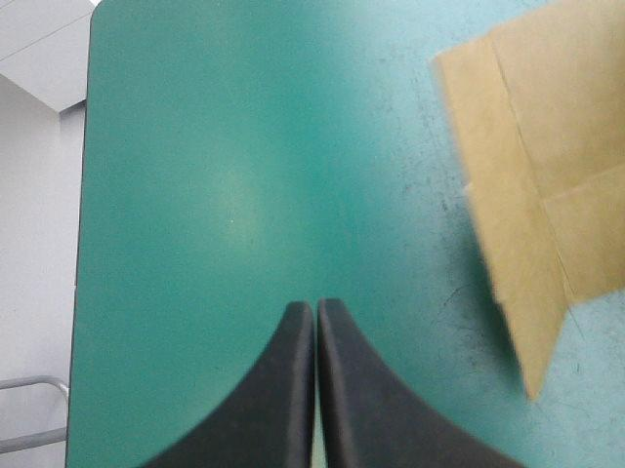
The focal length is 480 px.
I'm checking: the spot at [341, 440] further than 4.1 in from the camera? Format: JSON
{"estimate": false}
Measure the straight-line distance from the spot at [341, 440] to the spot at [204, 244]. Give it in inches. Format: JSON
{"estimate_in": 14.8}
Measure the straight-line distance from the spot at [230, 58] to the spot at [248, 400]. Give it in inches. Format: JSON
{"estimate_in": 18.5}
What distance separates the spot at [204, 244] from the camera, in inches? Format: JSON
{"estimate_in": 16.9}
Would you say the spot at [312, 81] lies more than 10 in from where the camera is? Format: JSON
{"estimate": true}
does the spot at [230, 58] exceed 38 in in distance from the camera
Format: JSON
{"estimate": false}
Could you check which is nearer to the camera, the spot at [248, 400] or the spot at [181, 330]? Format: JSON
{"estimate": "spot at [248, 400]"}
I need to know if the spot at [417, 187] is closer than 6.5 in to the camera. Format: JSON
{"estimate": false}
